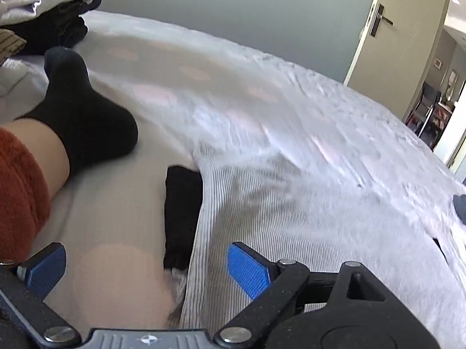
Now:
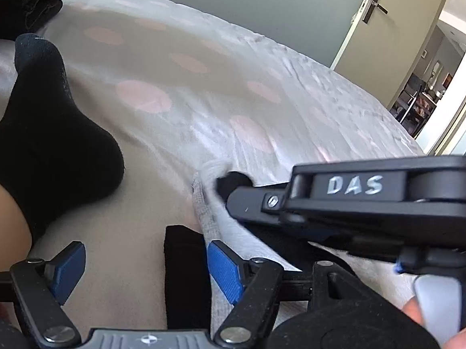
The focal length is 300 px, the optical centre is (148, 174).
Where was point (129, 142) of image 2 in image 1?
[141, 121]
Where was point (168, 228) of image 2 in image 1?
[169, 169]
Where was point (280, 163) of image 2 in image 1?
[270, 143]
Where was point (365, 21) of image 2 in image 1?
[372, 35]
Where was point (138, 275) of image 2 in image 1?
[144, 199]
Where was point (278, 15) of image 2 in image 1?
[289, 36]
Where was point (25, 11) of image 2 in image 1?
[58, 32]
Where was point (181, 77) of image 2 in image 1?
[187, 83]
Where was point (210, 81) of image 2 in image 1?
[212, 86]
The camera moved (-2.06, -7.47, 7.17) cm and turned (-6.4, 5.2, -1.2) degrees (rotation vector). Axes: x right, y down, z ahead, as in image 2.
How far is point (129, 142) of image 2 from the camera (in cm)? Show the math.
Same point in image 1: (141, 121)
Lens distortion: small
Without the rotation = (141, 121) rotated by (6.4, -5.2, 1.2) degrees = (115, 85)
Disparity in y = 85 - 142 = -57 px
Pixels from centre = 85 - 174 = -89 px
Depth = (focal length × move down - pixels from centre × move ahead) / disparity = (300 × (-7.47) - (-89) × 7.17) / (-57) = (-2241 - (-638.13)) / (-57) = -1602.87 / (-57) = 28.1 cm
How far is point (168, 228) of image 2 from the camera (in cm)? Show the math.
Same point in image 1: (169, 169)
Lens distortion: small
Without the rotation = (169, 169) rotated by (6.4, -5.2, 1.2) degrees = (142, 135)
Disparity in y = 135 - 228 = -93 px
Pixels from centre = 135 - 174 = -39 px
Depth = (focal length × move down - pixels from centre × move ahead) / disparity = (300 × (-7.47) - (-39) × 7.17) / (-93) = (-2241 - (-279.63)) / (-93) = -1961.37 / (-93) = 21.1 cm
